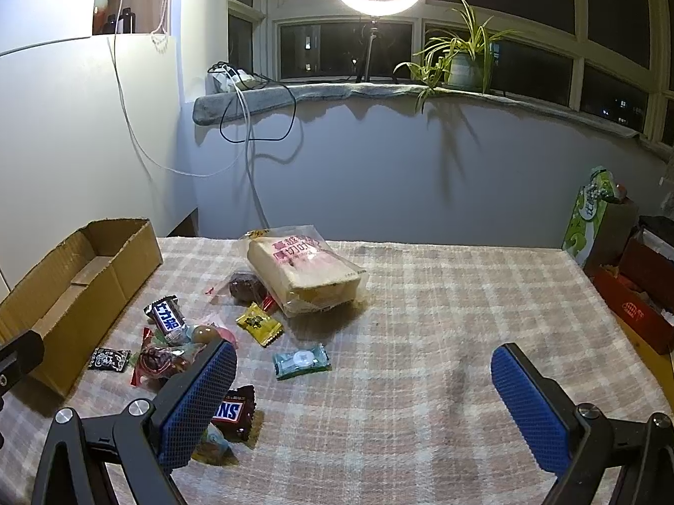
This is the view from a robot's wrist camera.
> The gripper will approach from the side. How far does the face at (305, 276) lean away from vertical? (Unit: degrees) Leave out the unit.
77
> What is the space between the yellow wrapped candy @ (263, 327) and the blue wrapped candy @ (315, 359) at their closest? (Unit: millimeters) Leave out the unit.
22
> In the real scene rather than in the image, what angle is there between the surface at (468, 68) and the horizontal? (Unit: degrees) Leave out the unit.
87
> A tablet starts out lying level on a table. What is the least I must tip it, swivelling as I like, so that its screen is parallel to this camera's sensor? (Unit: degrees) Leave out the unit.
58
